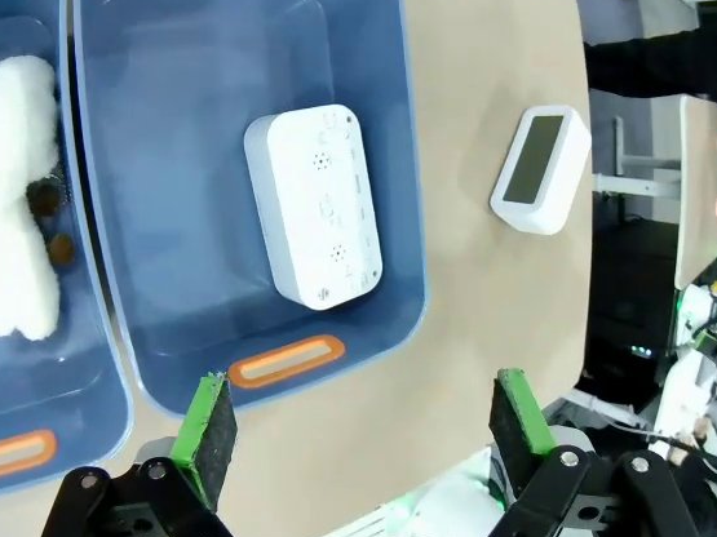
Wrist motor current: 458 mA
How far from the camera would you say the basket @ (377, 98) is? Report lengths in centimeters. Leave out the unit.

31.4

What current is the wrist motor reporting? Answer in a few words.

458 mA

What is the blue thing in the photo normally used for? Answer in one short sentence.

It is normally used for storing or carrying things.

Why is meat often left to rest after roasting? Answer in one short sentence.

Resting helps the meat keep more of its juices when it is cut.

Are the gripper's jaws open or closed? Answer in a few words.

They are open.

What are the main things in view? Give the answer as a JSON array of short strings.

["two blue bins with orange handle parts", "white rounded device lying in a bin", "white device with a dark screen", "fluffy white item", "light beige table", "black gripper with green-edged jaws"]

